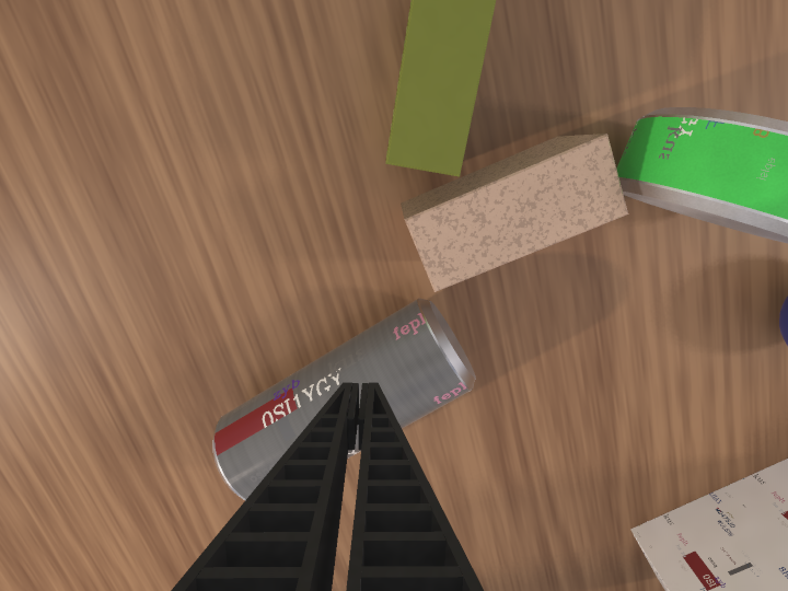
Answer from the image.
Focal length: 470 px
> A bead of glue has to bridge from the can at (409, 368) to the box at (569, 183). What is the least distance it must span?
1.5 cm
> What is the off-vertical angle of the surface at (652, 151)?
14 deg
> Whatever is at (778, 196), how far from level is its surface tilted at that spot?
13 deg
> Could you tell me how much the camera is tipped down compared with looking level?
72 deg
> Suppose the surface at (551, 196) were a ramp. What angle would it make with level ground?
0 deg
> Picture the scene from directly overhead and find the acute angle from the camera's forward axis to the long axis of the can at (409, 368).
60 deg
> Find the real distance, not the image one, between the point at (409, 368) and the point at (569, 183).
10.4 cm
